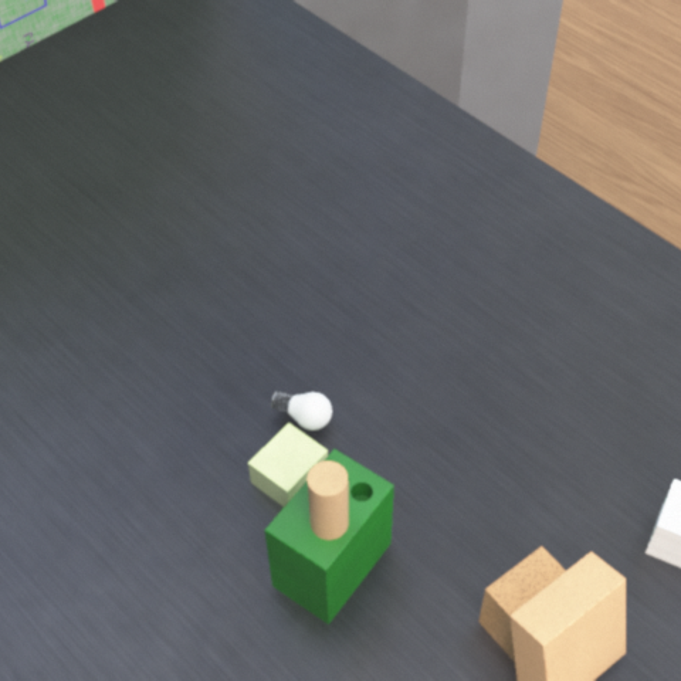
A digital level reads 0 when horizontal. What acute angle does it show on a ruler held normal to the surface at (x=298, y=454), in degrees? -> 90
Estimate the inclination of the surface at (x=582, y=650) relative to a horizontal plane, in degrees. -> 75
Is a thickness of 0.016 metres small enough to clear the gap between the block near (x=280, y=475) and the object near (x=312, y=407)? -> nope
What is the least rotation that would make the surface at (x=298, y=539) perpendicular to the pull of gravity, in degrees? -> 1
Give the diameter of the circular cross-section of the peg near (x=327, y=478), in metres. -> 0.023
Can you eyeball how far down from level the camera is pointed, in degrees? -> 52
